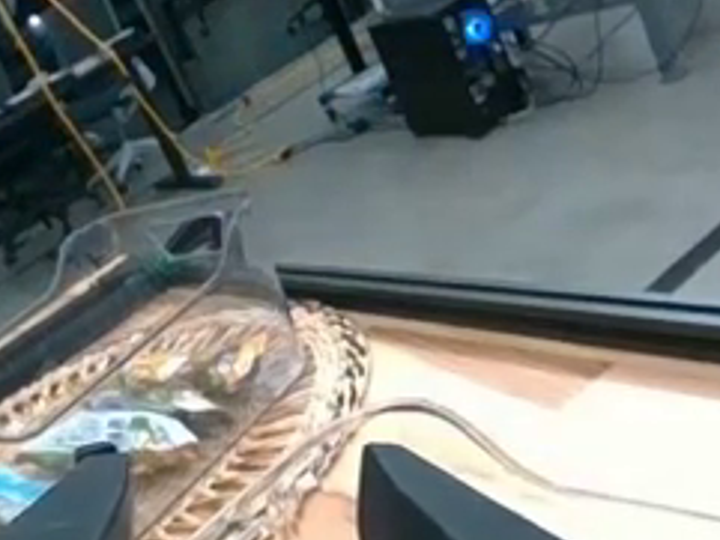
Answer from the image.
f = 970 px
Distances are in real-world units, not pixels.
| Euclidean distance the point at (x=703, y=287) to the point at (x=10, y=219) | 12 feet |
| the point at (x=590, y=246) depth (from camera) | 9 feet |
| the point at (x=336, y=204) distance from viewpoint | 13 feet |
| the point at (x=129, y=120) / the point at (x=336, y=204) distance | 6 feet |
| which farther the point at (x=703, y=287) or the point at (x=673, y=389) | The point at (x=703, y=287) |
